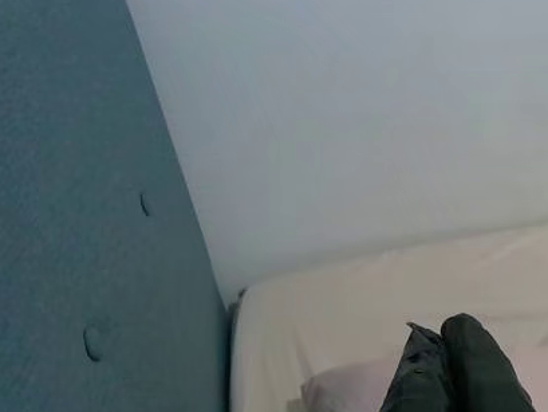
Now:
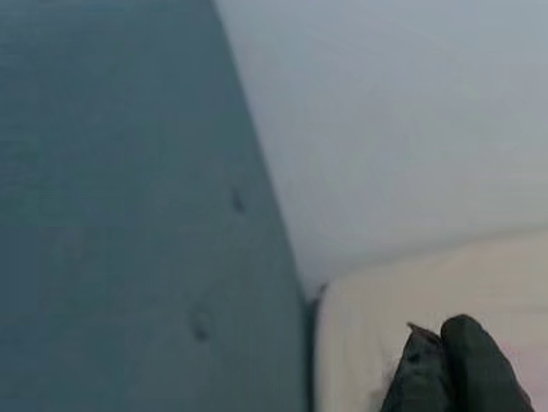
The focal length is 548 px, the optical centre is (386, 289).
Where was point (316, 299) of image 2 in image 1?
[235, 306]
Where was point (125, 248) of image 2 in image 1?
[3, 264]
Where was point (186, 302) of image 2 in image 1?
[80, 319]
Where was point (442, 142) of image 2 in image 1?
[364, 149]
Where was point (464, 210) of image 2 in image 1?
[385, 217]
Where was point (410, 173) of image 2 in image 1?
[332, 179]
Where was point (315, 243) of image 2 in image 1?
[233, 248]
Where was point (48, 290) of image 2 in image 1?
out of view
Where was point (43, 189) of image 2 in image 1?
out of view
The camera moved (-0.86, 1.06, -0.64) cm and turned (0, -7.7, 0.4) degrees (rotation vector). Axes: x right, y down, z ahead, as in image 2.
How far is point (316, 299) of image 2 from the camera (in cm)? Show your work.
In image 1: (235, 306)
Lens distortion: small
With the camera's turn undone = (235, 306) rotated by (0, 7.7, -0.4) degrees = (312, 306)
Disparity in y = 306 - 299 = 7 px, too small to triangulate
Depth ~ 91.2 cm
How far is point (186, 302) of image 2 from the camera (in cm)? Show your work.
In image 1: (80, 319)
Lens distortion: small
With the camera's turn undone = (80, 319) rotated by (0, 7.7, -0.4) degrees = (171, 319)
Disparity in y = 319 - 302 = 17 px
Pixels from centre = 319 - 289 = 30 px
Depth = (focal length * move down - pixels from centre * move ahead) / disparity = (548 * 1.06 - 30 * (-0.64)) / 17 = (580.88 - (-19.2)) / 17 = 600.08 / 17 = 35.3 cm
